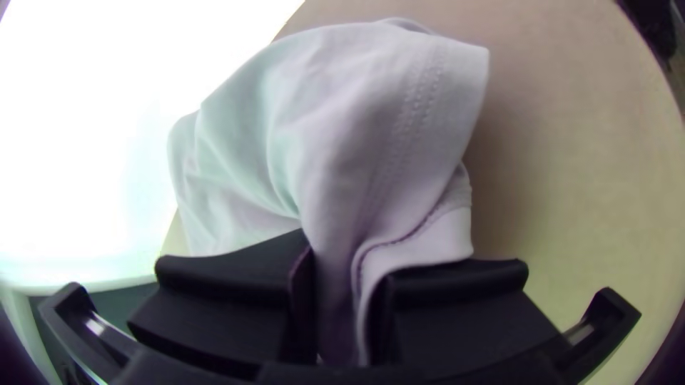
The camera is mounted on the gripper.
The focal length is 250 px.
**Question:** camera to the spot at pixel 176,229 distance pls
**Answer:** ~41.6 centimetres

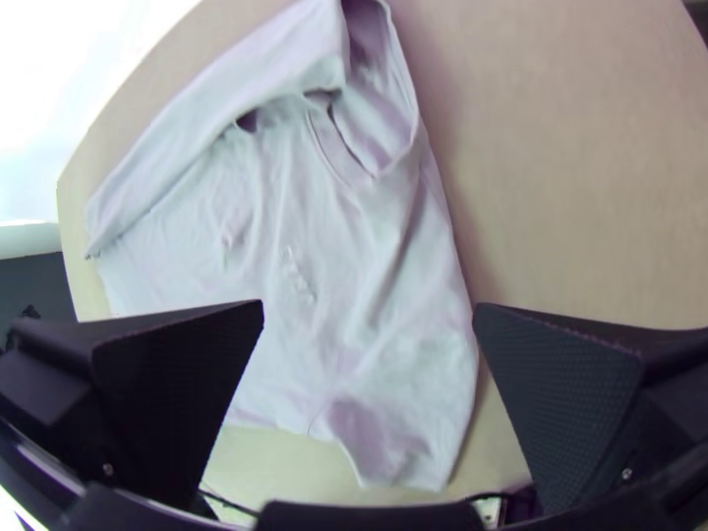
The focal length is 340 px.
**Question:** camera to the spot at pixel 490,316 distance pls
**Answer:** ~9.7 centimetres

